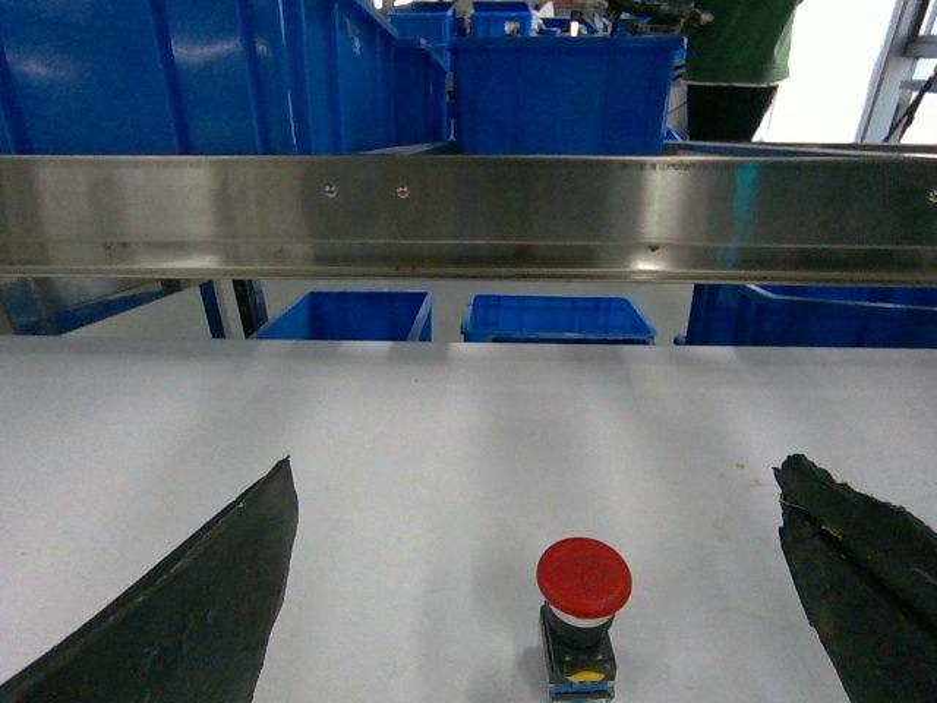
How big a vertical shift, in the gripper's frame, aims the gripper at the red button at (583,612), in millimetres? 126 millimetres down
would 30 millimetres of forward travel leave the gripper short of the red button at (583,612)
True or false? true
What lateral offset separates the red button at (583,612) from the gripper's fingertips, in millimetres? 30 millimetres to the right
